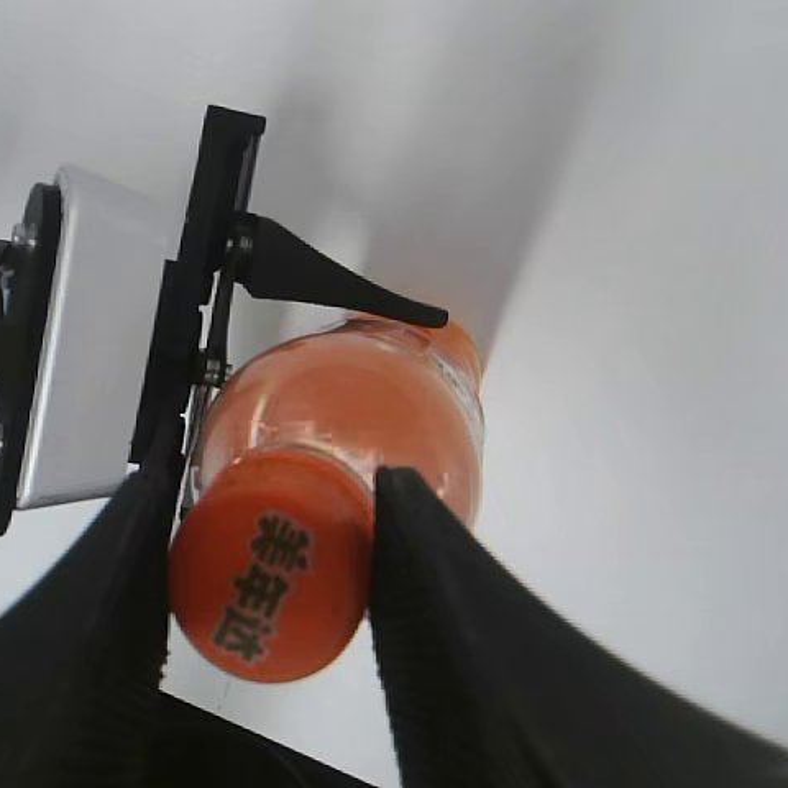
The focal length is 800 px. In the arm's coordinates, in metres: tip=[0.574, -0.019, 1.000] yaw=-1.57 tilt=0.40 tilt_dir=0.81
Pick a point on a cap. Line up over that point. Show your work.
Cap: at (271, 567)
Going straight down, the gripper lands at: (274, 533)
Offset right in the picture ≈ 0.002 m
Offset up in the picture ≈ -0.001 m
Picture right, in the arm's axes = (cos(yaw), sin(yaw)) = (cos(-1.57), sin(-1.57)) = (0.001, -1.000)
Picture up, in the arm's axes = (-sin(yaw), cos(yaw)) = (1.000, 0.001)
Move = offset right × picture right + offset up × picture up = 0.002 × (0.001, -1.000) + (-0.001) × (1.000, 0.001) = (-0.001, -0.002) m
Target = tip + move = (0.574, -0.019) + (-0.001, -0.002) = (0.573, -0.021) m
Length of the move = √((-0.001)² + (-0.002)²) = 0.002 m
Lined up before moving (within 0.02 m)? 0.002 < 0.02, so yes
